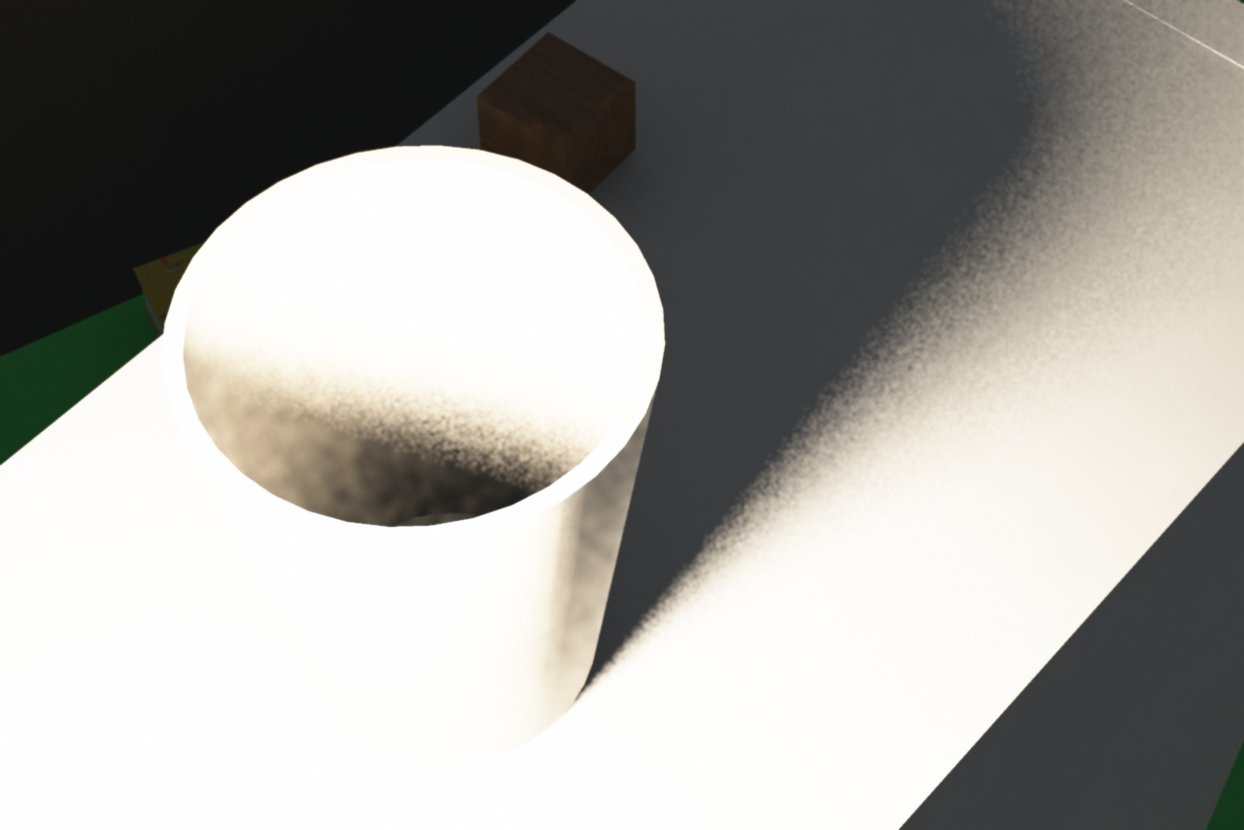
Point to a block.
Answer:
[560, 114]

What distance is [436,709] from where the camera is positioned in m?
0.413

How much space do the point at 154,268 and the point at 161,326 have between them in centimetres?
3.6

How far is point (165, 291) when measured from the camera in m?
1.204

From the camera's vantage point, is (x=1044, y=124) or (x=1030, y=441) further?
(x=1044, y=124)

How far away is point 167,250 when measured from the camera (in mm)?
1753

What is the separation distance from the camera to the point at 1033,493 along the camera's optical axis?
46.9 centimetres

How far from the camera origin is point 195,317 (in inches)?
15.12

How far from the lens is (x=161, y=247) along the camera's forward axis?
68.78 inches

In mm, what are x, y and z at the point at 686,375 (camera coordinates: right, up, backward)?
(13, 8, -486)

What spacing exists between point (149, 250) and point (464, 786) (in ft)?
4.447

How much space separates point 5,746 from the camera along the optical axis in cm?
43.9

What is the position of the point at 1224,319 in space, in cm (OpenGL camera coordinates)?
(12.0, 1.9, -49.3)

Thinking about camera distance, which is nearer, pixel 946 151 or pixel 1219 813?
pixel 946 151

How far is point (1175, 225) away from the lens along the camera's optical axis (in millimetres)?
507

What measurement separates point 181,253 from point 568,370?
32.57 inches

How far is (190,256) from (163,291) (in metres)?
0.024
